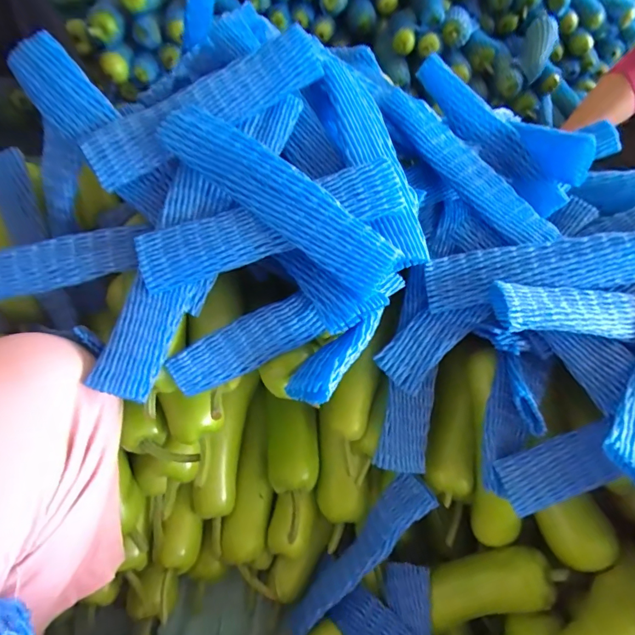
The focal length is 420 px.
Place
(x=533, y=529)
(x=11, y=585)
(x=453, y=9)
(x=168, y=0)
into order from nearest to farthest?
1. (x=11, y=585)
2. (x=533, y=529)
3. (x=168, y=0)
4. (x=453, y=9)

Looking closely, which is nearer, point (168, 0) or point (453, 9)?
point (168, 0)

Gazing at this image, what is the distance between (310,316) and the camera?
1.293ft

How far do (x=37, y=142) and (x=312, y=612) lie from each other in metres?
1.194

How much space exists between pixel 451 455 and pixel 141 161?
1.495 ft

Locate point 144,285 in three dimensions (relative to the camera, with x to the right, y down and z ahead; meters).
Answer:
(-0.153, -0.028, 0.369)

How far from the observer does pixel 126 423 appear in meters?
0.411

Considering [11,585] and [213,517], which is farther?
[213,517]

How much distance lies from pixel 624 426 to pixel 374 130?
355mm

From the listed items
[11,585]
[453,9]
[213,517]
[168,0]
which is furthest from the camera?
[453,9]

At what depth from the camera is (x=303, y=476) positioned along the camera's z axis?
0.499 metres

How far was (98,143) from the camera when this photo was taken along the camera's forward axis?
0.391 meters

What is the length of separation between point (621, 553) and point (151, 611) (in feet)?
1.759

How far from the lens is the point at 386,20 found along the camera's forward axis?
1.209 m

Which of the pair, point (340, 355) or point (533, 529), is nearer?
point (340, 355)

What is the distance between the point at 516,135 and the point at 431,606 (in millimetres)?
563

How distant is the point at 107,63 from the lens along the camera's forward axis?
897 mm

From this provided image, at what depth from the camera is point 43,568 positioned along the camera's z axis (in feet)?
1.134

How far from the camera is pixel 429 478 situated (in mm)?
492

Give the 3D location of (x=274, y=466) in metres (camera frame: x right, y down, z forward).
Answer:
(-0.053, 0.182, 0.511)

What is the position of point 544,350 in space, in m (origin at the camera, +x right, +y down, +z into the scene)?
(0.231, 0.034, 0.427)

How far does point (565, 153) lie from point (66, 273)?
0.533 m

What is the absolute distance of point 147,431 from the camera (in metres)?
0.422
